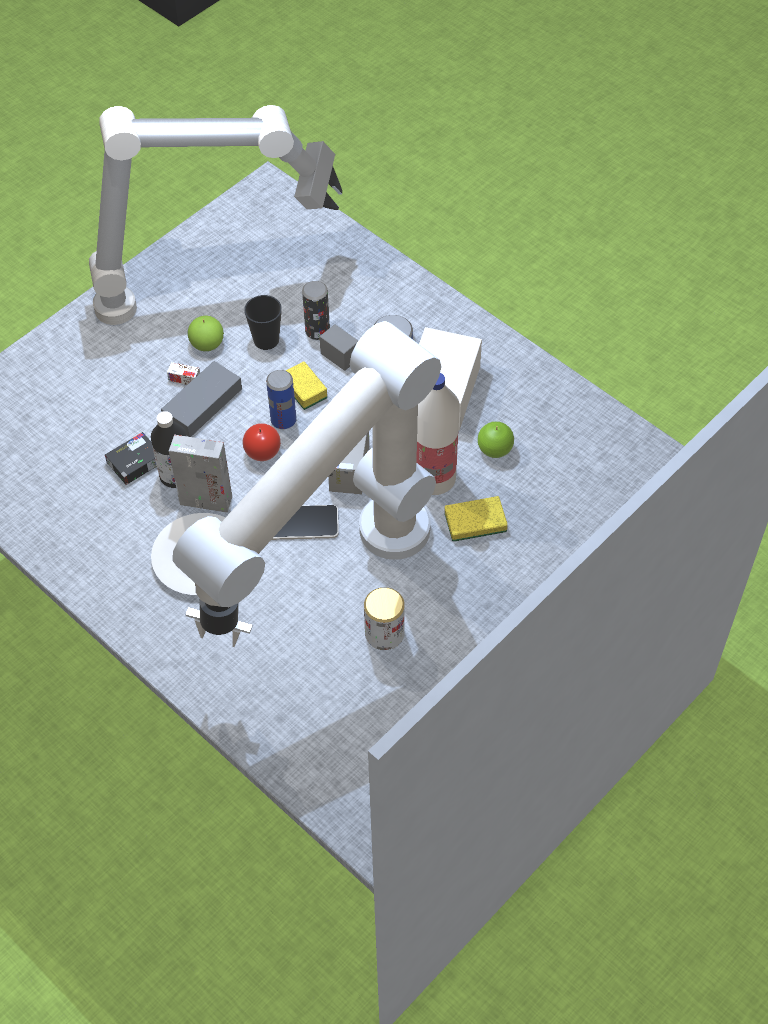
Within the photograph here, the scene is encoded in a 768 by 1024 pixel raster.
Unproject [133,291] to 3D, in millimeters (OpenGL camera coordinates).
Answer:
(-546, 480, -3400)

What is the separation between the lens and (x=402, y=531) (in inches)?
117.22

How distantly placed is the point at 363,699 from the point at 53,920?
101.6 cm

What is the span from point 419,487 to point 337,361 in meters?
0.51

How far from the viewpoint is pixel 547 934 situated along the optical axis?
3340mm

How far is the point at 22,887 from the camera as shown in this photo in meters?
3.41

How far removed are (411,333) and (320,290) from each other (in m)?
0.21

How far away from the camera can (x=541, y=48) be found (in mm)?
4951

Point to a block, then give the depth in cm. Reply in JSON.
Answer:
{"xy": [337, 346], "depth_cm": 323.2}

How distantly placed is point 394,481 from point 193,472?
407 mm

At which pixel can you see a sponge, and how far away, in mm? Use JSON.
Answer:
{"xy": [475, 518], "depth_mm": 3026}

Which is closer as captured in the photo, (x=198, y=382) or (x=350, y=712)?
(x=350, y=712)

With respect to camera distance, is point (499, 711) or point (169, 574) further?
point (169, 574)

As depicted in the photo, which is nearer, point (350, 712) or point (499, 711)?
point (499, 711)

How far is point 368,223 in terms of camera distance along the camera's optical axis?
4.53 metres

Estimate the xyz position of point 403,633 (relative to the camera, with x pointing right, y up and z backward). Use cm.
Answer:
(3.6, -22.5, -288.7)

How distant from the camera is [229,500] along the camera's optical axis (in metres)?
3.07

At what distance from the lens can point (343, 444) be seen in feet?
8.48

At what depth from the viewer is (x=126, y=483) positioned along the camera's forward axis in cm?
310.6
